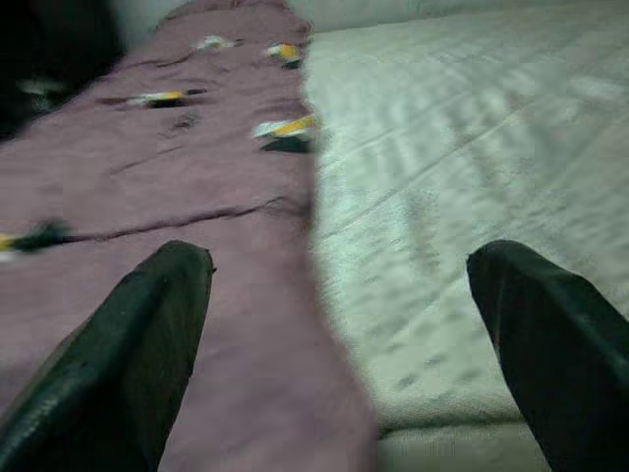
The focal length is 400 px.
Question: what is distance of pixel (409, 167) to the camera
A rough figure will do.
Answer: 38 cm

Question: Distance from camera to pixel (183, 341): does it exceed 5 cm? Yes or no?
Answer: yes

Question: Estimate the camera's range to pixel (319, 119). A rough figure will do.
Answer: 54 cm

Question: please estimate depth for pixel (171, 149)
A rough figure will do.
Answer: 44 cm

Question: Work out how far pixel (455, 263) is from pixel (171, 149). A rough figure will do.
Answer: 33 cm

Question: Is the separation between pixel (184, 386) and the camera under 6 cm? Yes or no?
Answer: no

